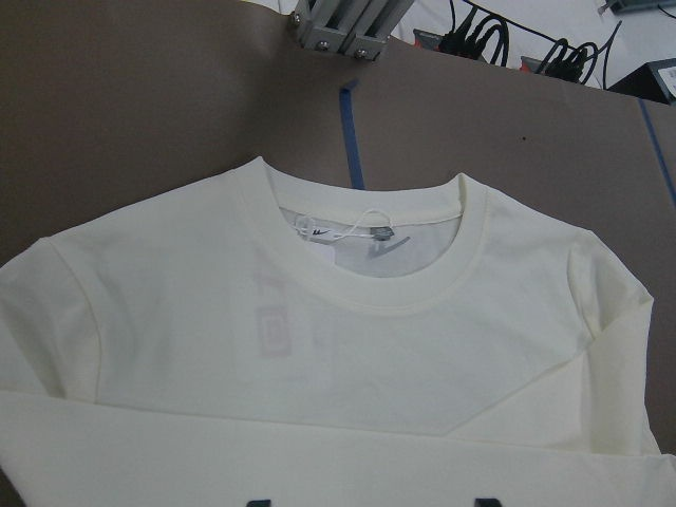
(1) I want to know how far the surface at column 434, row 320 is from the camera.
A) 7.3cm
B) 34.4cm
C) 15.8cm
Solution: B) 34.4cm
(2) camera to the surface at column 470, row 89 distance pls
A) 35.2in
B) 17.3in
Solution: B) 17.3in
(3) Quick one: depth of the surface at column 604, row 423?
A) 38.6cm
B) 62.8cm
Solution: A) 38.6cm
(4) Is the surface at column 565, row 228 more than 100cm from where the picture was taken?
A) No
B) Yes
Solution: A) No
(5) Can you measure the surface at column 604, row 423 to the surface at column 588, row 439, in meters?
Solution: 0.024m
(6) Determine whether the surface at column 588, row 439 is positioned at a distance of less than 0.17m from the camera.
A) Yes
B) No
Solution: B) No
